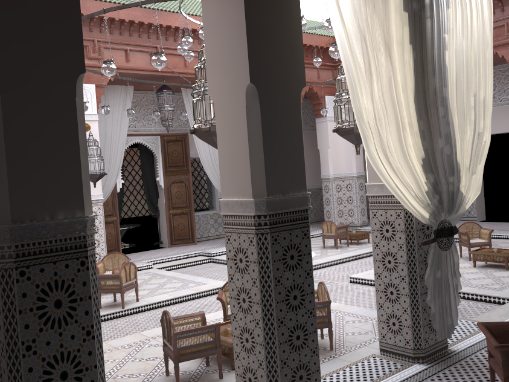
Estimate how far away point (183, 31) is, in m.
3.966
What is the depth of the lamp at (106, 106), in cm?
444.7
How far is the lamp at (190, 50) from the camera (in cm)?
424.7
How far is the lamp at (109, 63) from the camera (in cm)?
283.6
